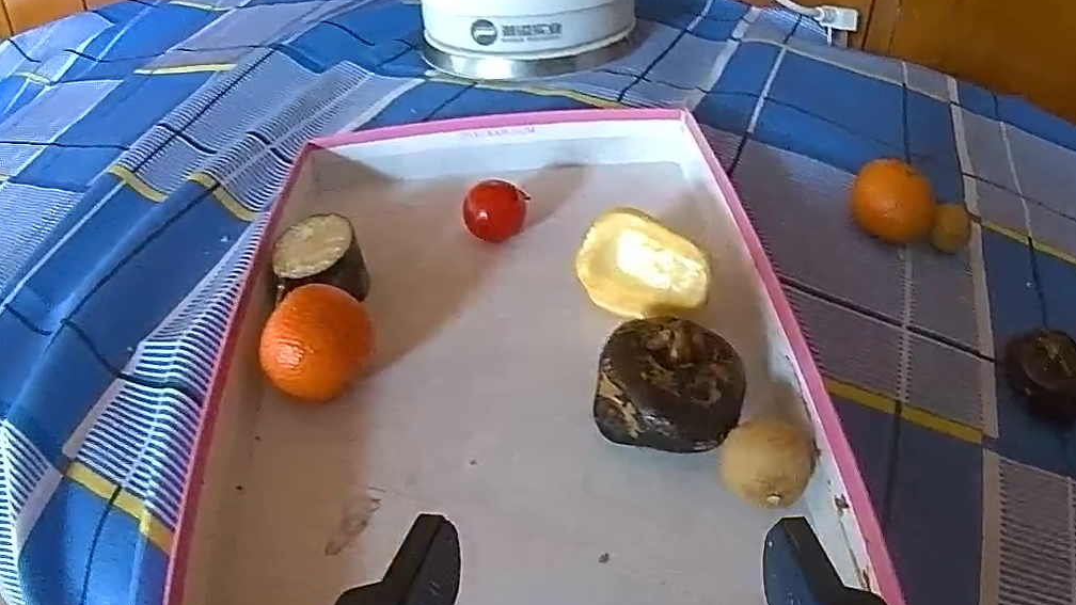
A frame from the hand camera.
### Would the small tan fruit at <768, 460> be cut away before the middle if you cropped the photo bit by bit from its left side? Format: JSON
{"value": "no"}

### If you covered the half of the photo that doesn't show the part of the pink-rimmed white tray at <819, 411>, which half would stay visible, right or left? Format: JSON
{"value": "right"}

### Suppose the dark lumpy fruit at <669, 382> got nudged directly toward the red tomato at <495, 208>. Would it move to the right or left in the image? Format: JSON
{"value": "left"}

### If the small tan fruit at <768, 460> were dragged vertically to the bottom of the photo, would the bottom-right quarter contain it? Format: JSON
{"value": "yes"}

